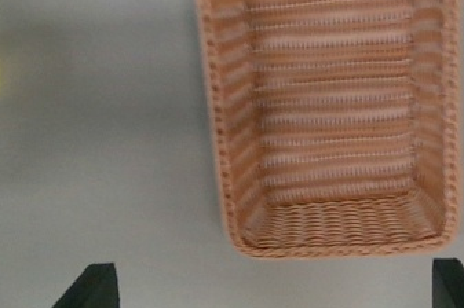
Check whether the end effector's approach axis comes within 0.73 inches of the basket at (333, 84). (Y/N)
N
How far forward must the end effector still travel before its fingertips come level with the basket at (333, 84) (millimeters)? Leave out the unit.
411
